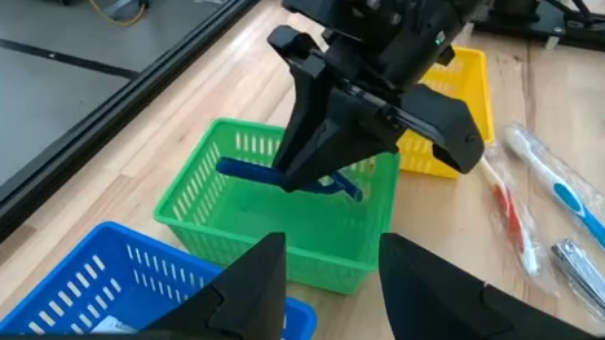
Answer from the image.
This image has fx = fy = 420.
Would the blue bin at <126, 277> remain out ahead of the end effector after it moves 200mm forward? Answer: nope
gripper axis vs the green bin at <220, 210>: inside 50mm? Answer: nope
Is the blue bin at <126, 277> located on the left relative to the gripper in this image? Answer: yep
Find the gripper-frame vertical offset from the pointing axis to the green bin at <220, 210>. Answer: down 84mm
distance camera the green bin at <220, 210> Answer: 346mm
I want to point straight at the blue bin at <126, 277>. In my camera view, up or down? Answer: down
